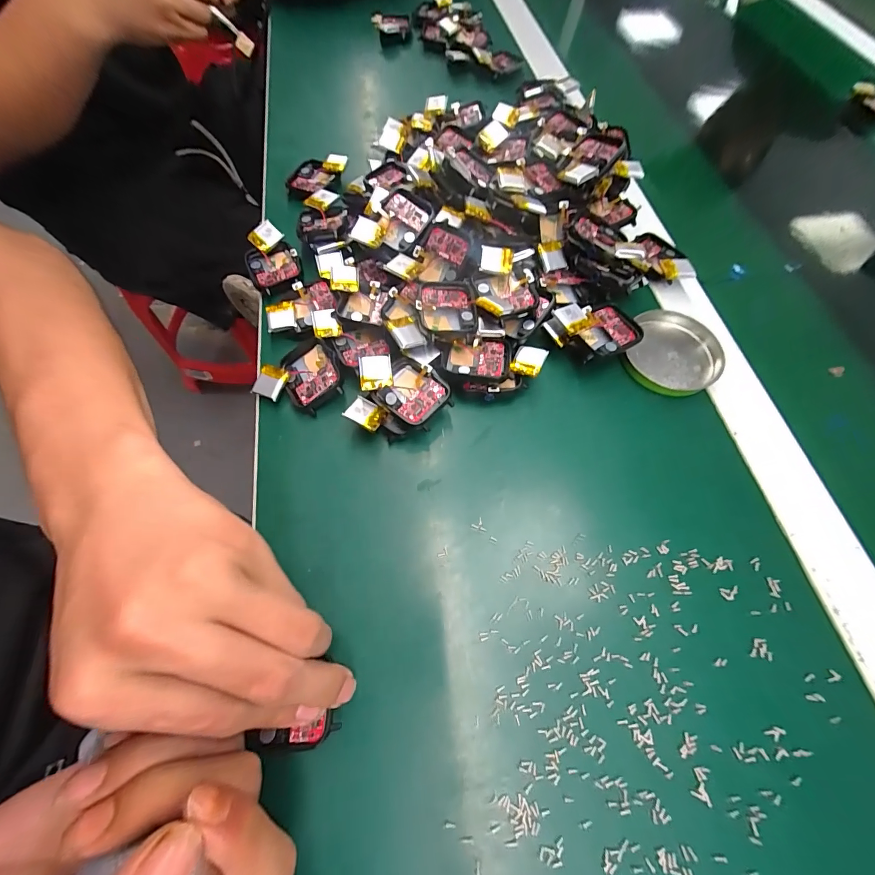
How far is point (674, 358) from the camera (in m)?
0.255
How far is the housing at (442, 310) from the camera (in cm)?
24.2
